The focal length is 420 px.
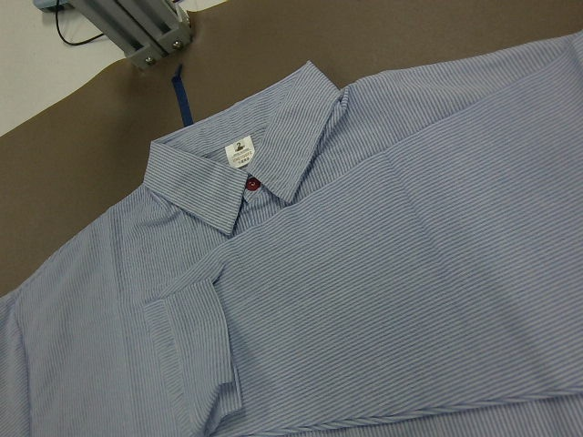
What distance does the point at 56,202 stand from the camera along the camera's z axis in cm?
43.0

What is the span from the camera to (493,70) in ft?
1.020

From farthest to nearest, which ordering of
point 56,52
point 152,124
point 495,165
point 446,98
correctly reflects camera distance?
point 56,52, point 152,124, point 446,98, point 495,165

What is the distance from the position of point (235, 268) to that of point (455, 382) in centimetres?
17.5

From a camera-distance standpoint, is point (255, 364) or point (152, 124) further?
point (152, 124)

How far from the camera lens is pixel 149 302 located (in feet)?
1.170

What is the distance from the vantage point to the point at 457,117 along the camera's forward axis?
0.308 meters

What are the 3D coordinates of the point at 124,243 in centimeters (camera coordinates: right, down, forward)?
(-15.4, 2.4, 38.6)

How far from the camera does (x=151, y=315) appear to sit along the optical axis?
1.137 ft

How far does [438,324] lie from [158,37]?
35.4 centimetres

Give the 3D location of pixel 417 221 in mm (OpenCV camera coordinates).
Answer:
(88, 3, 297)

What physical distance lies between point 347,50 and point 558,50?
157 millimetres

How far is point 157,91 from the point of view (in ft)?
1.390

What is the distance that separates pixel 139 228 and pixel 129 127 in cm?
11.2

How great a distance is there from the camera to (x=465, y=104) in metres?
0.308

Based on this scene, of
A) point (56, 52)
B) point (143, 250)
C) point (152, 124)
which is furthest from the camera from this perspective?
point (56, 52)

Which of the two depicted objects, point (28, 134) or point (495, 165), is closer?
point (495, 165)

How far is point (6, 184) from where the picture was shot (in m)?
0.464

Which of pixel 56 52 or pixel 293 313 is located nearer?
pixel 293 313

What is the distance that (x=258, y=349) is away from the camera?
31.1 centimetres

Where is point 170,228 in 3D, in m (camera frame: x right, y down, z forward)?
(-0.108, 0.010, 0.372)

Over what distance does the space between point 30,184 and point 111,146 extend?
0.108 m

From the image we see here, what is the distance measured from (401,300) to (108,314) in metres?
0.250
